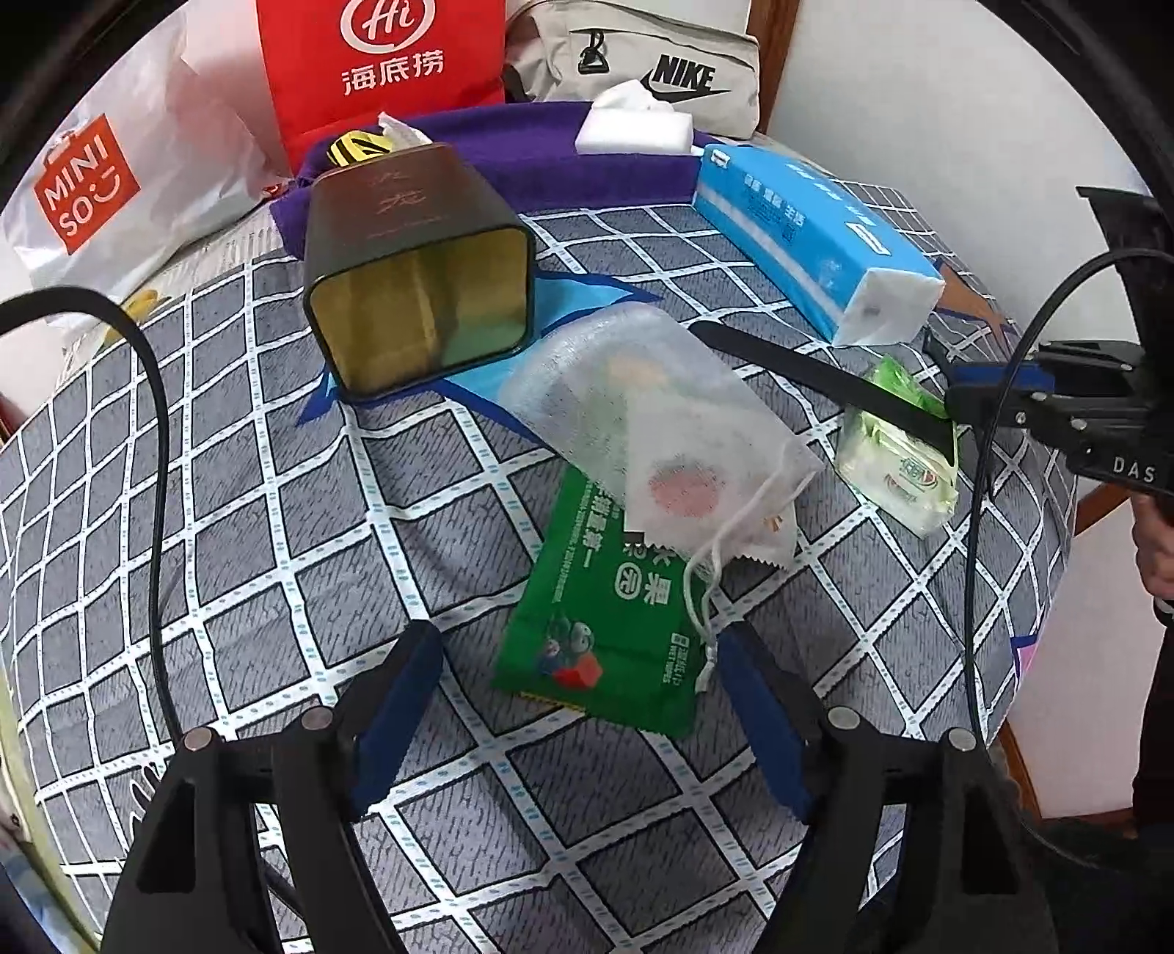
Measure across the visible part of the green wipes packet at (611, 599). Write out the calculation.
True span ~ 4.7 cm
Edges: (530, 576), (689, 623)
Span in the image = sqrt((689 - 530)**2 + (623 - 576)**2) = 166 px
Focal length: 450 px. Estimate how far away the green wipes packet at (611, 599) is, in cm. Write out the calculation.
Distance = focal length * true span / span in the image = 450 * 4.7 / 166 = 12.7 cm
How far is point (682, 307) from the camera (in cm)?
20.2
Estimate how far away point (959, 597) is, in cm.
14.2
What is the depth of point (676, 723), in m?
0.113
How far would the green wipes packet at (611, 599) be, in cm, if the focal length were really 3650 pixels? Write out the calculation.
Distance = focal length * true span / span in the image = 3650 * 4.7 / 166 = 103.3 cm
